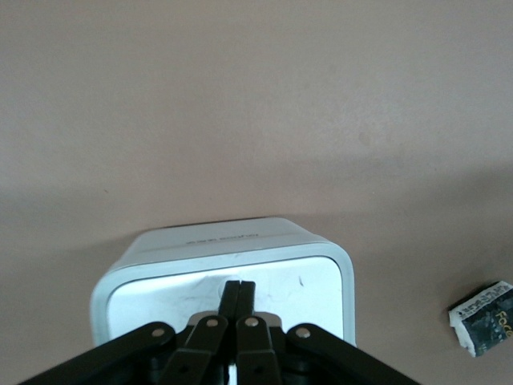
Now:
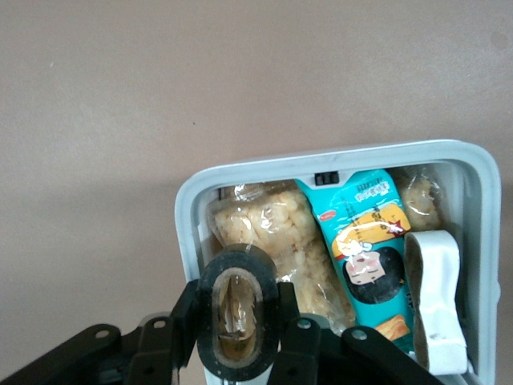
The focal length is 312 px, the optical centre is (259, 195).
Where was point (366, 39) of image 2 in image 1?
[268, 128]
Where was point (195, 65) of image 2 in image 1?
[110, 136]
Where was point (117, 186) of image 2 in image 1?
[13, 252]
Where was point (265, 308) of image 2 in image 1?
moved
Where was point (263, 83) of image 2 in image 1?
[177, 158]
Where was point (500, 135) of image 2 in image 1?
[367, 209]
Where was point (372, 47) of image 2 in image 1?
[272, 135]
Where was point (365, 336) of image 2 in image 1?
on the gripper
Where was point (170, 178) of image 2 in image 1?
[77, 243]
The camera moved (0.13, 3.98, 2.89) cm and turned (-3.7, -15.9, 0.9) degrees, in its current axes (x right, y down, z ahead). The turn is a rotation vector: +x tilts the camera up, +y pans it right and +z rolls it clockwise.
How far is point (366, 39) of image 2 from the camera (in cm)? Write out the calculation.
Match in image 1: (268, 128)
Lens distortion: small
With the camera's turn undone = (268, 128) rotated by (3.7, 15.9, -0.9) degrees = (357, 102)
Shift in y = 102 − 39 = 63 px
Pixels from centre = 102 − 195 = -93 px
Depth = (focal length × move down − pixels from centre × move ahead) / shift = (312 × 3.98 − (-93) × 2.89) / 63 = (1241.76 − (-268.77)) / 63 = 1510.53 / 63 = 24.0 cm
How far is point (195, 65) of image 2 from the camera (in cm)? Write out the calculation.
Match in image 1: (110, 136)
Lens distortion: small
With the camera's turn undone = (110, 136) rotated by (3.7, 15.9, -0.9) degrees = (204, 122)
Shift in y = 122 − 65 = 57 px
Pixels from centre = 122 − 195 = -73 px
Depth = (focal length × move down − pixels from centre × move ahead) / shift = (312 × 3.98 − (-73) × 2.89) / 57 = (1241.76 − (-210.97)) / 57 = 1452.73 / 57 = 25.5 cm
